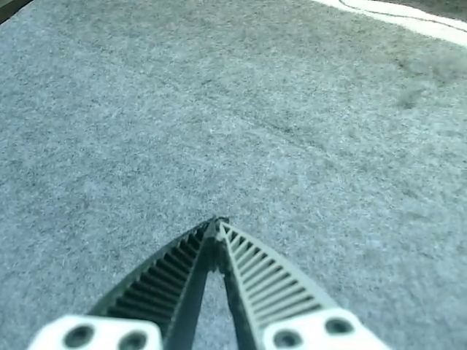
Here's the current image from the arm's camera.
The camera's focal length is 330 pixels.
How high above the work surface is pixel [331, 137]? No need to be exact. 0.00 m
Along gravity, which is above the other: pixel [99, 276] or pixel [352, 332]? pixel [352, 332]
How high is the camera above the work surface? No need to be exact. 0.20 m
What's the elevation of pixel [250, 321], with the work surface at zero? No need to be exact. 0.11 m
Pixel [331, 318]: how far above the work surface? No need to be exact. 0.11 m
